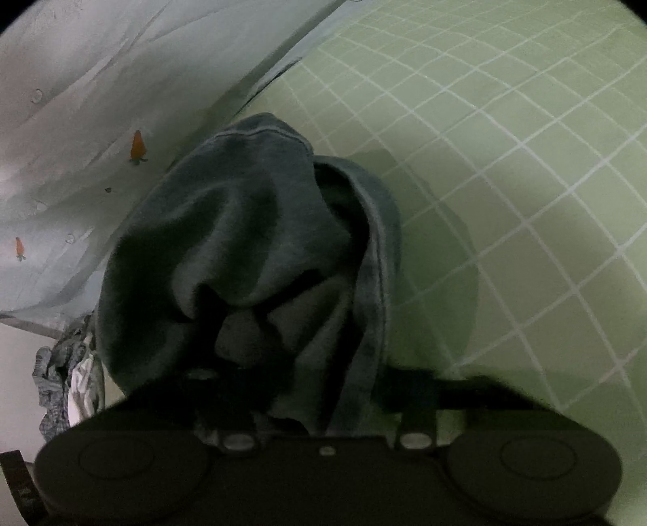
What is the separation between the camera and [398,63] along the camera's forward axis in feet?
0.863

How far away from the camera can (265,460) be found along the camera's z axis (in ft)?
0.167

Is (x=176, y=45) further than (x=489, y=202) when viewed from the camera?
Yes

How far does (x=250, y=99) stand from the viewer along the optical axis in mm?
436

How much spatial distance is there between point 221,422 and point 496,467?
0.199 feet

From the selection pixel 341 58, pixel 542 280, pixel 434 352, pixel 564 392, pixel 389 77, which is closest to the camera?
pixel 564 392

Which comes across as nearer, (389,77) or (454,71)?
(454,71)

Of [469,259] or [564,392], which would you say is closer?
[564,392]

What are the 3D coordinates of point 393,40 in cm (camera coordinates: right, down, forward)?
(8.1, -30.4, 28.4)

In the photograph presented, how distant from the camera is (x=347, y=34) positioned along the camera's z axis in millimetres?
350

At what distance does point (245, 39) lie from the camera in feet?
1.095

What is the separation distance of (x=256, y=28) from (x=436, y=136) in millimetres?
350

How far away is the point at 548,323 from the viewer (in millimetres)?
125

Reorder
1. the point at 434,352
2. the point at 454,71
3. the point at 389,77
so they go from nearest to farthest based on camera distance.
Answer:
the point at 434,352 < the point at 454,71 < the point at 389,77

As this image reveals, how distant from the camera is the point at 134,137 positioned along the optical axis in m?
0.383

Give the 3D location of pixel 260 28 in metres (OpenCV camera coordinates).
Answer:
(-0.103, -0.383, 0.327)

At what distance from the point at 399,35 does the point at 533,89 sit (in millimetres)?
211

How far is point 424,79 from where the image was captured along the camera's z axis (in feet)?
0.766

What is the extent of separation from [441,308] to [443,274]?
2.1cm

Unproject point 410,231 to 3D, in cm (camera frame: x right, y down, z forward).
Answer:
(5.5, -3.4, 19.5)

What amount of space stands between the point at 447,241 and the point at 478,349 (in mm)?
70

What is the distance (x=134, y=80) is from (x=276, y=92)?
22.9 cm

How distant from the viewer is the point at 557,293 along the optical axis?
125 millimetres
